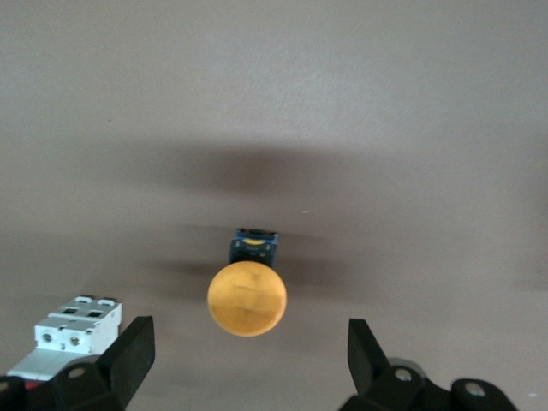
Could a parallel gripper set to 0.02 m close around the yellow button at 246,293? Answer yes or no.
No
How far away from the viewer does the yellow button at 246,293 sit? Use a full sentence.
The camera sees the yellow button at 246,293 at a depth of 16.1 cm.
